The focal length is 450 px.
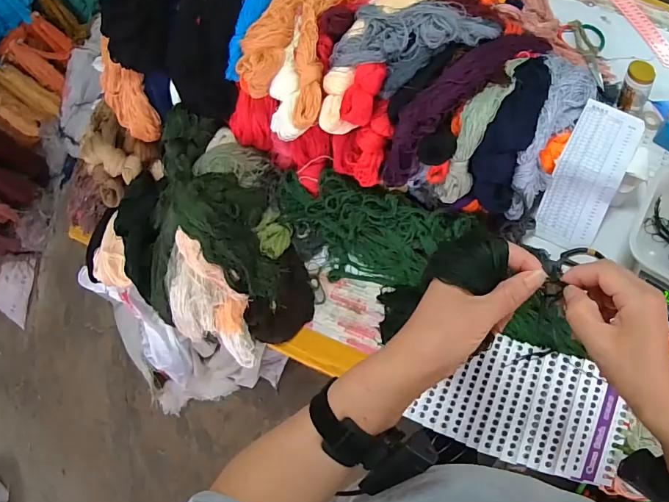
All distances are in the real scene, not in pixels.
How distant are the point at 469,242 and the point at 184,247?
0.67m

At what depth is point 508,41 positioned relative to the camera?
2.358ft

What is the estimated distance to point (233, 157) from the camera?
872 mm

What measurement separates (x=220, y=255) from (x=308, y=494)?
58.9 cm

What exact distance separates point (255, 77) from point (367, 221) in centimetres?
33.6

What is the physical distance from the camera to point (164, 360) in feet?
4.34

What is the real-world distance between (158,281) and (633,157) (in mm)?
969

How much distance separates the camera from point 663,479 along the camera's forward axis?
0.844 feet

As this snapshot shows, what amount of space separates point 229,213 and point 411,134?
0.37m

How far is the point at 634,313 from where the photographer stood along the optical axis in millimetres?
255

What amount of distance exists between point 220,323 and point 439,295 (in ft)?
2.14

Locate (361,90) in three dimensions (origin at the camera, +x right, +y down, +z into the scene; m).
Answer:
(0.031, -0.253, 0.688)

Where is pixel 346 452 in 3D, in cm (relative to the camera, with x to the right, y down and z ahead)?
(0.4, 15.3, 32.6)

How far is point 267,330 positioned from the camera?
87.5 centimetres

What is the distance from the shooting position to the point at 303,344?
856mm

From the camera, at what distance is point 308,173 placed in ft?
2.75

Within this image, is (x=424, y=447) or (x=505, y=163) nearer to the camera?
(x=424, y=447)

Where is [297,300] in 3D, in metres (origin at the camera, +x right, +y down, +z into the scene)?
(-0.074, 0.093, 0.880)

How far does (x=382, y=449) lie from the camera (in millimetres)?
341
